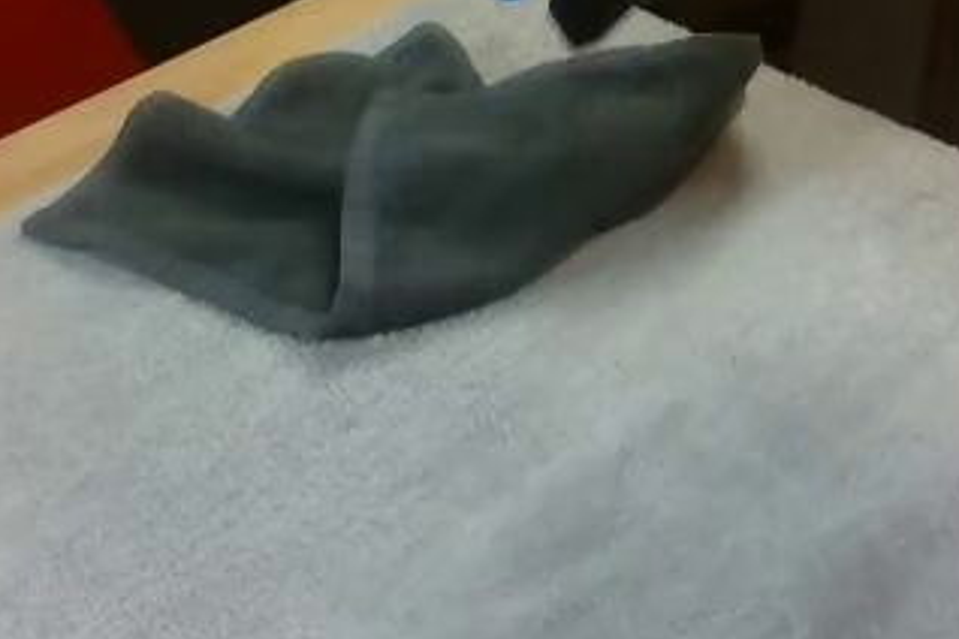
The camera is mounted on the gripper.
Relative to the camera, the crumpled towel located at (402,173) sits at a depth of 57.5 cm.
The longest side of the crumpled towel located at (402,173) is approximately 22.6 cm.
